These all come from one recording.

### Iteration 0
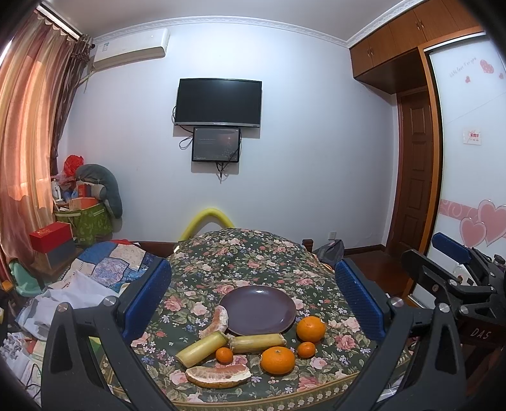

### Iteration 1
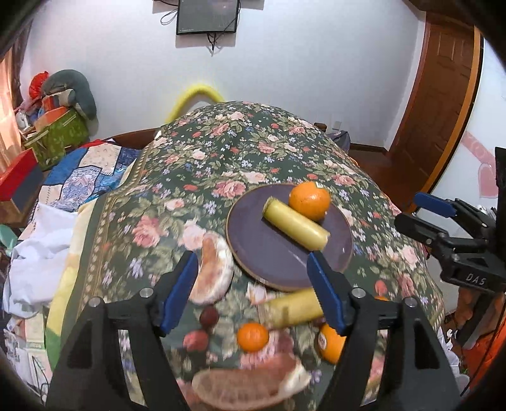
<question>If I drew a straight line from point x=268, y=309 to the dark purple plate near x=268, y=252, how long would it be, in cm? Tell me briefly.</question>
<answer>Approximately 9 centimetres.</answer>
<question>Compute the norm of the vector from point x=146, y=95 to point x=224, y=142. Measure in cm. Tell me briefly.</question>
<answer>Best guess: 115 centimetres.</answer>
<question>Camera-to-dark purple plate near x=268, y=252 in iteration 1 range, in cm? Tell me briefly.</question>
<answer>Depth: 26 centimetres.</answer>
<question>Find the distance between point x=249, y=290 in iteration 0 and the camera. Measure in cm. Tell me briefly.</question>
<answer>52 centimetres from the camera.</answer>
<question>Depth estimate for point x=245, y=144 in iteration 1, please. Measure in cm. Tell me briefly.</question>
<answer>Estimated at 51 centimetres.</answer>
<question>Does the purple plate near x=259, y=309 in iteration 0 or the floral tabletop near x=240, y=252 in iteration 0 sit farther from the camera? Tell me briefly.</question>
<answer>Looks like the floral tabletop.</answer>
